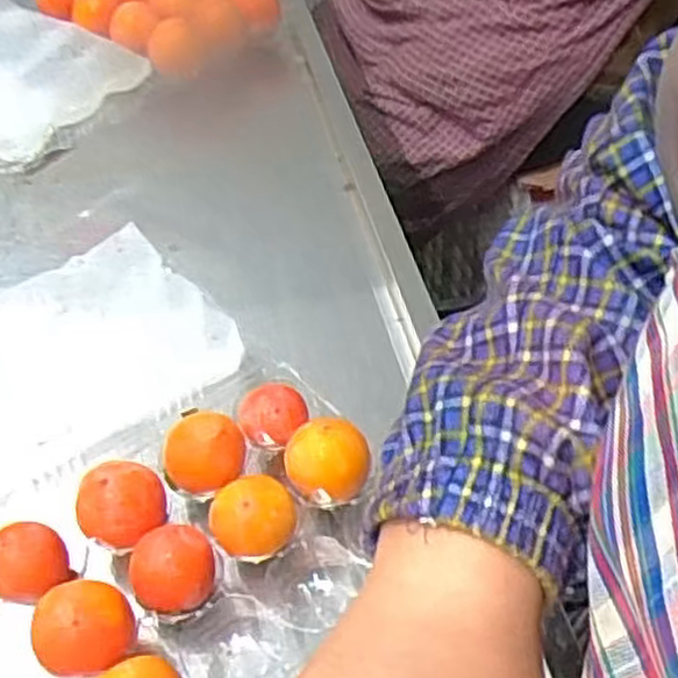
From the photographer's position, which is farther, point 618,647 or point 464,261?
point 464,261

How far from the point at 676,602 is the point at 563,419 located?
8.8 centimetres

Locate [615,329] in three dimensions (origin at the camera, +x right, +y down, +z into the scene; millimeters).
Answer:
(91, -3, 277)

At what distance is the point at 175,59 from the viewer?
27.80 inches

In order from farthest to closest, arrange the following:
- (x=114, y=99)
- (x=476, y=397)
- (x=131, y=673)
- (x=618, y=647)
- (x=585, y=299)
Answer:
1. (x=114, y=99)
2. (x=131, y=673)
3. (x=585, y=299)
4. (x=476, y=397)
5. (x=618, y=647)

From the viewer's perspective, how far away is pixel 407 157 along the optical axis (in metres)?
0.949

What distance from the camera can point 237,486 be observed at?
1.319ft

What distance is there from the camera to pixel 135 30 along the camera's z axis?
2.344 ft

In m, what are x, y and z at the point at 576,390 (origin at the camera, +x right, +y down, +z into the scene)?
(0.070, 0.015, 0.248)

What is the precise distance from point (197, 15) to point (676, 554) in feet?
2.166

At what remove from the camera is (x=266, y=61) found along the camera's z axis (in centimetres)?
74.8

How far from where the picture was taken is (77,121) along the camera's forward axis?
2.125 feet

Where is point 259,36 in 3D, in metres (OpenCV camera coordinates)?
(-0.066, -0.255, 0.750)

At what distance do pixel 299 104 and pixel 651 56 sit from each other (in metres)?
0.455

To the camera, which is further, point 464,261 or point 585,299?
point 464,261

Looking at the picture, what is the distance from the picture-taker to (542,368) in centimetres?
26.3

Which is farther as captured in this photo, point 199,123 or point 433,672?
point 199,123

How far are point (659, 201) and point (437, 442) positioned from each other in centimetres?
12.4

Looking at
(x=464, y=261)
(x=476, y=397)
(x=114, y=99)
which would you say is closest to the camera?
(x=476, y=397)

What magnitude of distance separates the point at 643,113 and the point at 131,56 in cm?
48.6

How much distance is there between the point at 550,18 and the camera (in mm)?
879

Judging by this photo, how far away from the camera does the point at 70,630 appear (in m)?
0.349

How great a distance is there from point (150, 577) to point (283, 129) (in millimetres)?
447
